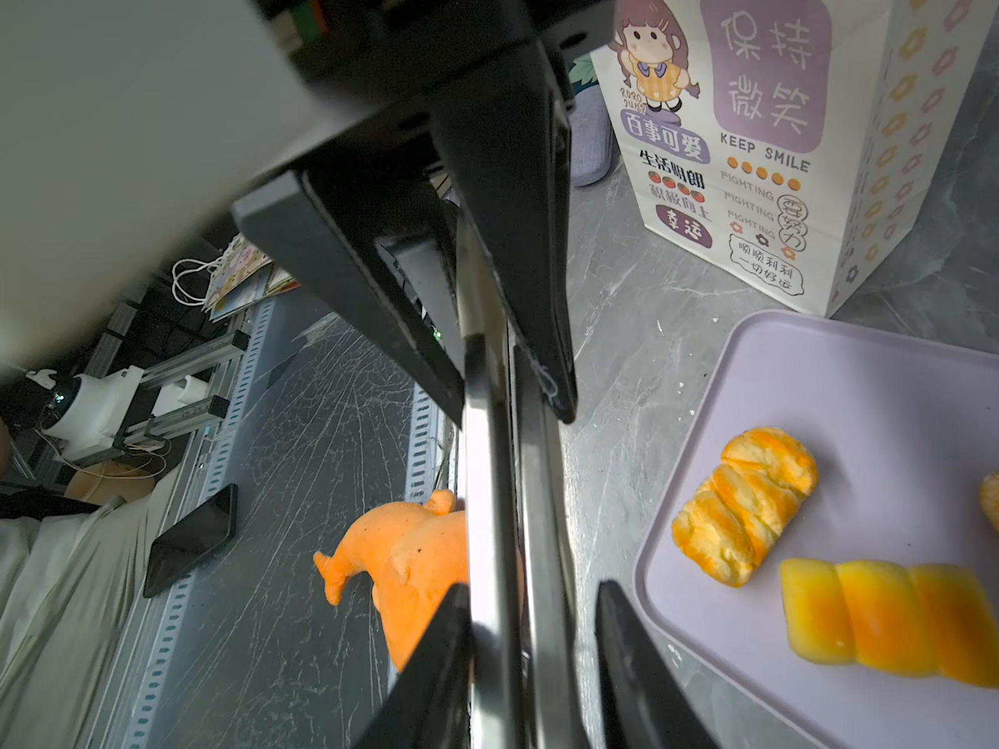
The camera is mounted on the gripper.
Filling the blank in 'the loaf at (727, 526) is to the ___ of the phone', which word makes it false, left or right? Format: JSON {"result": "left"}
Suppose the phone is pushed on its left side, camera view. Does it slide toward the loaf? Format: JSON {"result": "yes"}
